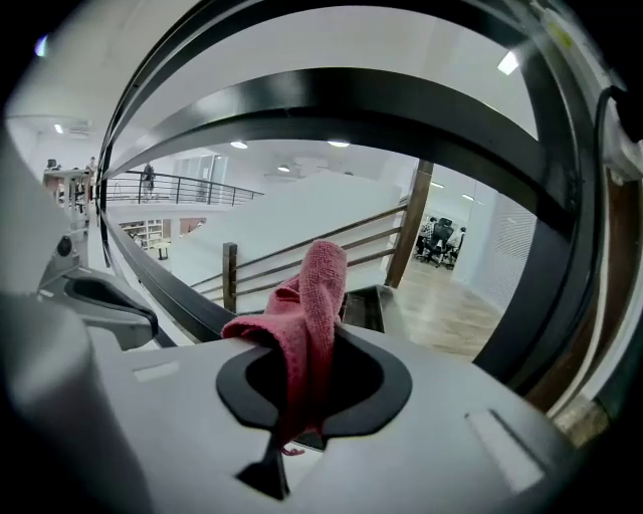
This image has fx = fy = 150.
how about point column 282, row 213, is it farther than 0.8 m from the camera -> Yes
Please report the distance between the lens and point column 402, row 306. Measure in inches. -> Around 39.4 in
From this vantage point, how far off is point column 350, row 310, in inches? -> Around 43.7 in
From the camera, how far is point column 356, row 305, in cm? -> Around 119.0 cm
